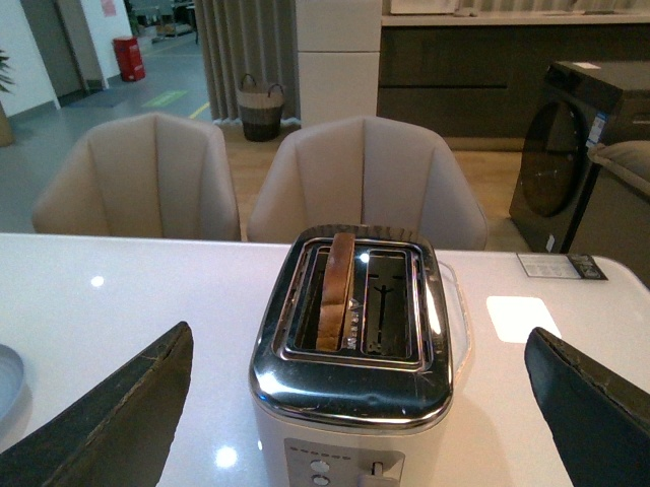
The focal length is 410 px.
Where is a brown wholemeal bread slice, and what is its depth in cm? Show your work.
Pixel: (337, 278)
Edges: (322, 289), (347, 294)
Size in pixels = √((347 - 322)² + (294 - 289)²) = 25 px
Physical size ≈ 2.0 cm
Distance = focal length · physical size / size in pixels = 410 · 2.0 / 25 = 32.8 cm
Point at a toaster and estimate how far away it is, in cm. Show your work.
Pixel: (350, 375)
Edges: (252, 356), (451, 356)
Size in pixels = 451 - 252 = 199 px
Physical size ≈ 15.1 cm
Distance = focal length · physical size / size in pixels = 410 · 15.1 / 199 = 31.1 cm
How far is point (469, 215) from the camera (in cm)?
82.3
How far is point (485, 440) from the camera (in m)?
0.446
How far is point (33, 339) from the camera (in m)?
0.576
